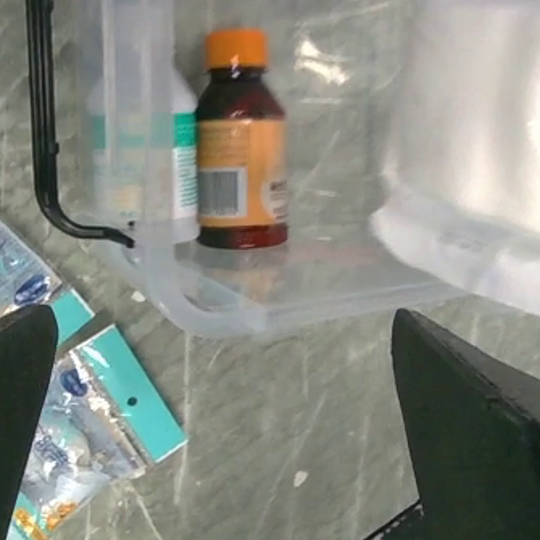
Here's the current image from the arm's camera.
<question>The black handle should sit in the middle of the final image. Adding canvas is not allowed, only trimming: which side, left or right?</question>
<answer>Right.</answer>
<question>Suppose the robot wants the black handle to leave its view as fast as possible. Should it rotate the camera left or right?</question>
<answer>Right.</answer>
